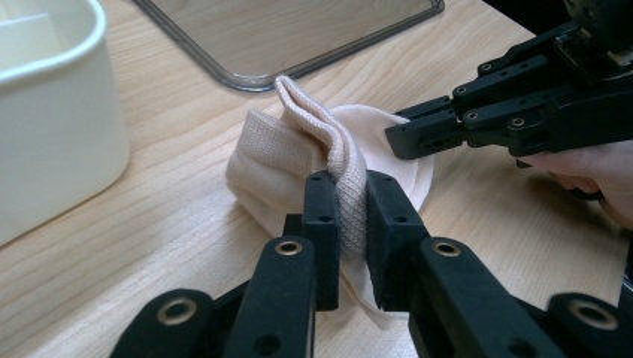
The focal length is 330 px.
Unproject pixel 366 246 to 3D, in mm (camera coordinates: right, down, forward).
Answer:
(15, 20, 95)

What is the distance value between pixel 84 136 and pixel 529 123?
189 millimetres

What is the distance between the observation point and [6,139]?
9.8 cm

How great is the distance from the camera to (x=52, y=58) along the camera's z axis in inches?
3.65

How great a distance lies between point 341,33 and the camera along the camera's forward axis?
28.4 cm

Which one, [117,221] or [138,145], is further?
[138,145]

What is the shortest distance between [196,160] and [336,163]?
110 millimetres

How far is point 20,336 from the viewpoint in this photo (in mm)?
118

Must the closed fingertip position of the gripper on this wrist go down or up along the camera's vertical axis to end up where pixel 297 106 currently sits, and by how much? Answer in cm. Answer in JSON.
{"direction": "up", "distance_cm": 3.2}

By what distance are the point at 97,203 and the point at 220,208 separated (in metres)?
0.06

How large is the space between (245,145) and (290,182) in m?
0.02

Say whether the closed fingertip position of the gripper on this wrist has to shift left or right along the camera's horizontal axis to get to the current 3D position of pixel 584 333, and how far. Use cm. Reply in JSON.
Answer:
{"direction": "right", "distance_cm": 2.9}

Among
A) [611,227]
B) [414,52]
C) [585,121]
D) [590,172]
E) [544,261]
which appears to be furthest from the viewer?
[414,52]

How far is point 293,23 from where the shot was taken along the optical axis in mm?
274

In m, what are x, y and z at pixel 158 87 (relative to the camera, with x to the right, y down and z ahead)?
(-0.097, -0.057, 0.199)

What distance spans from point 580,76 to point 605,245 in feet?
0.47

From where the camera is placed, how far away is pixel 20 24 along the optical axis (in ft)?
0.44

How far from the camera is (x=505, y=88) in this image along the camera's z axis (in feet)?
0.60

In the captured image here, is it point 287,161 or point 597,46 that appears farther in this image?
point 597,46

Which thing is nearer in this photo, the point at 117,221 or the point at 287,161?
the point at 287,161

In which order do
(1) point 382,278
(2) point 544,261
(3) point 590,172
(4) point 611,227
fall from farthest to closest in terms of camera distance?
(4) point 611,227, (2) point 544,261, (3) point 590,172, (1) point 382,278

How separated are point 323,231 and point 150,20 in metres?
0.23

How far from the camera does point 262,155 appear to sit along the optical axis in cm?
12.2

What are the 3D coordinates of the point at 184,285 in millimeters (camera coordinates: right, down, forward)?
(-58, 46, 141)

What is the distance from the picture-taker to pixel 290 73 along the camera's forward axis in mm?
233

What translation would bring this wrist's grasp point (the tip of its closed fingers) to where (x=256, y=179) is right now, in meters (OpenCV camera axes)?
(-0.033, -0.007, 0.011)

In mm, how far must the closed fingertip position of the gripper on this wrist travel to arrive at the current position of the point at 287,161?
25
